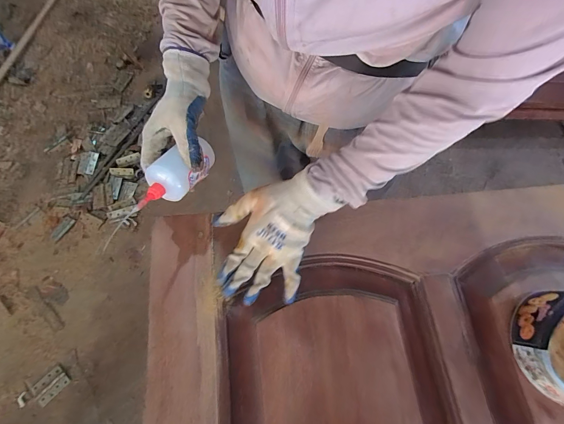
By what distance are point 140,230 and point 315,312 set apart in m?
0.992

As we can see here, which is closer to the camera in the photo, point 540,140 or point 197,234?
point 197,234

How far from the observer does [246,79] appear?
1.433ft

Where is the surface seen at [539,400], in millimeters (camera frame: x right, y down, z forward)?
(344, 252, 398)

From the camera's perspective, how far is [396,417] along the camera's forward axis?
1.248 ft

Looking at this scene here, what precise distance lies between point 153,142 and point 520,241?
22.12 inches

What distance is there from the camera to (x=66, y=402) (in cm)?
97.5

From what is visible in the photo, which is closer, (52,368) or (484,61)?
(484,61)

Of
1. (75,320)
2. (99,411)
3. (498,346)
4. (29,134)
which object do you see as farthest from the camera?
(29,134)

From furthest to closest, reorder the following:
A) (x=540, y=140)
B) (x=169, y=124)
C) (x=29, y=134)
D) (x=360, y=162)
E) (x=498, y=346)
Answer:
(x=540, y=140) > (x=29, y=134) > (x=498, y=346) > (x=169, y=124) > (x=360, y=162)

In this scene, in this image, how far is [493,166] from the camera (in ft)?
4.558

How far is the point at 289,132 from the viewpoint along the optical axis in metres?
0.507

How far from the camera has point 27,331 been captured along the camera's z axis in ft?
3.464

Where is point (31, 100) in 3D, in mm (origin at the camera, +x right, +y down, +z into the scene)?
(-1157, -514, 1411)

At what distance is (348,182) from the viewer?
347 mm

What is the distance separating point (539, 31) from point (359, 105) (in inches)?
8.20

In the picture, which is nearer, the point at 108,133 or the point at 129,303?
the point at 129,303

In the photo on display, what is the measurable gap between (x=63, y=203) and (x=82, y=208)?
0.093 metres

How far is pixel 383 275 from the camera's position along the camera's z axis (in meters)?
0.454

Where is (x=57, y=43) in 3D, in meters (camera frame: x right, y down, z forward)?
(-1.148, -0.862, 1.569)

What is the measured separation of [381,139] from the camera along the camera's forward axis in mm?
324

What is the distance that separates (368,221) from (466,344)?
0.213 m

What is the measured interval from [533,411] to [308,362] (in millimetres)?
304
